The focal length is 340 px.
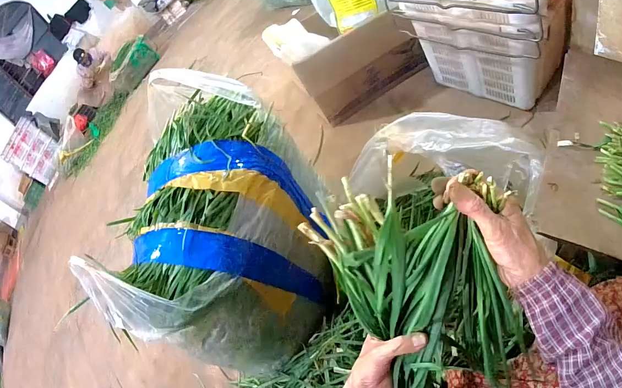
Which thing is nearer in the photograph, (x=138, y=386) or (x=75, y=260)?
(x=75, y=260)

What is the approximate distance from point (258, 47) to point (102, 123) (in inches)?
84.65

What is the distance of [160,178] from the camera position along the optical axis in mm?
659

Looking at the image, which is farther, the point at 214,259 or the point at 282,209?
the point at 282,209

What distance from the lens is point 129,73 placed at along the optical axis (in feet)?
10.080

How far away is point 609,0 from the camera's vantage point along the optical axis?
379 millimetres

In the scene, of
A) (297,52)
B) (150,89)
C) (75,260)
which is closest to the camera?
(75,260)

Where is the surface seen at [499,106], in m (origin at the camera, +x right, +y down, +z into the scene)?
(0.600, -0.303, 0.961)

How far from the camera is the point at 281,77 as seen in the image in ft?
5.577

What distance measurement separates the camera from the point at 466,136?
1.881 feet

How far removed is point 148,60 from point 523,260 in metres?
3.944

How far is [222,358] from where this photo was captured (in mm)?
636

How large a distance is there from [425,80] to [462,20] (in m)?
0.455

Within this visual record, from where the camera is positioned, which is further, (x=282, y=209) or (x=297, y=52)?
(x=297, y=52)

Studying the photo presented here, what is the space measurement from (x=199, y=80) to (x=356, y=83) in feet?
2.311

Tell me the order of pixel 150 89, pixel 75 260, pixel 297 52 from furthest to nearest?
pixel 297 52 > pixel 150 89 > pixel 75 260

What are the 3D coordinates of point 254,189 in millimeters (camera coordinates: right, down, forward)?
(-96, -9, 566)

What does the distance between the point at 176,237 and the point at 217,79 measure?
31.1 centimetres

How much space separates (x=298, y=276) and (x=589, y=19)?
1.150 m

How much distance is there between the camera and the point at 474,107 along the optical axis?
976 millimetres

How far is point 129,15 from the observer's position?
4.250 metres

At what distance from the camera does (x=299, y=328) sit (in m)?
0.700

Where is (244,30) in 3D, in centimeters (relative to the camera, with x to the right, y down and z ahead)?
(-56.7, -128.5, 242.6)
